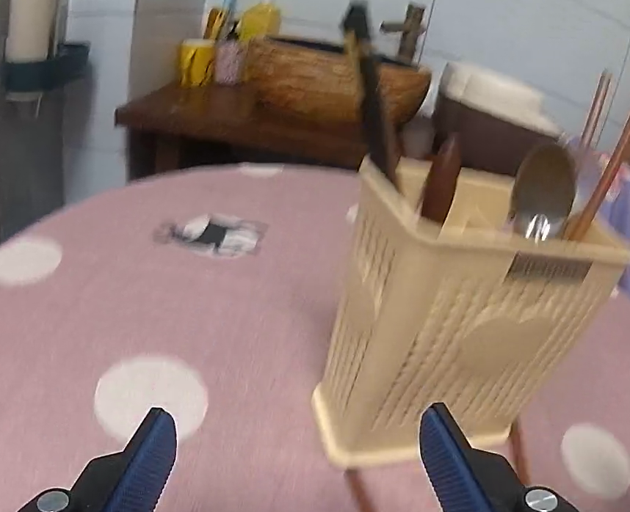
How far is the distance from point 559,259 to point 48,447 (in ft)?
0.909

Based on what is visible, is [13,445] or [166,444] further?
[13,445]

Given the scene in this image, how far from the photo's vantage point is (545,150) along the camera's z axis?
0.711ft

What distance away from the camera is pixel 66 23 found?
73.0 cm

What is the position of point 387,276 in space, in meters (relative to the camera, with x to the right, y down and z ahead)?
(0.029, 0.008, 0.180)

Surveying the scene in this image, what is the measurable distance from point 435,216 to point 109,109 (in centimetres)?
82.9

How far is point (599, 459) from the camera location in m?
0.265

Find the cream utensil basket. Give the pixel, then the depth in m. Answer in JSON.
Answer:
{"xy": [451, 332], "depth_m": 0.187}

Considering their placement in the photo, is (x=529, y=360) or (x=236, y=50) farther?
(x=236, y=50)

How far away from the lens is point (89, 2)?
27.96 inches

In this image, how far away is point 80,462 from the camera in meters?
0.201

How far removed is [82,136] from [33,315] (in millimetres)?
713

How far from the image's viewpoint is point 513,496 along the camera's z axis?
0.074 metres

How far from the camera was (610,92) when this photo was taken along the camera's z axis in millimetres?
1053

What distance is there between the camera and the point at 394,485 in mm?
230

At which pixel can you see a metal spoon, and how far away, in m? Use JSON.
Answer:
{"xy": [542, 189], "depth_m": 0.224}

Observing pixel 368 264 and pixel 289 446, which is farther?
pixel 289 446

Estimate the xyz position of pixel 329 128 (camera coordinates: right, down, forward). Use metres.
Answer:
(0.028, -0.237, 0.817)

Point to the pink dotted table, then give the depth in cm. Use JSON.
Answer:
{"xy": [40, 390], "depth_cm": 23.2}

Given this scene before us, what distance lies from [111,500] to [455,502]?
0.072m
